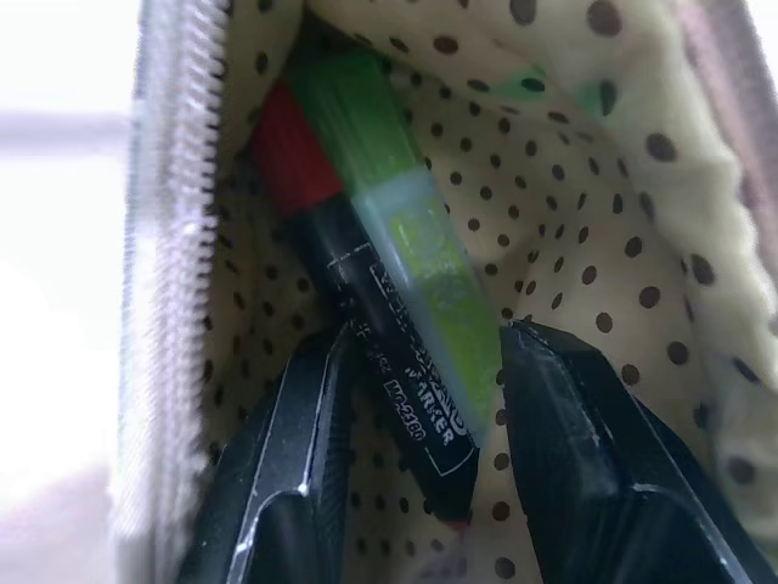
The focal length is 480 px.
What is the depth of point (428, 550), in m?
0.108
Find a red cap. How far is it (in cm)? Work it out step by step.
Location: (292, 152)
Opposite edges: (256, 165), (314, 134)
Apparent size = √((314 − 256)² + (165 − 134)²) = 66 px
Real size ≈ 1.5 cm
Distance = focal length × real size / apparent size = 480 × 1.5 / 66 = 10.9 cm
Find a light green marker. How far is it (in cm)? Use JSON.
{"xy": [401, 219], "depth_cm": 10.7}
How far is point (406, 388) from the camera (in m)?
0.104
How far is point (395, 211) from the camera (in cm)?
10.8
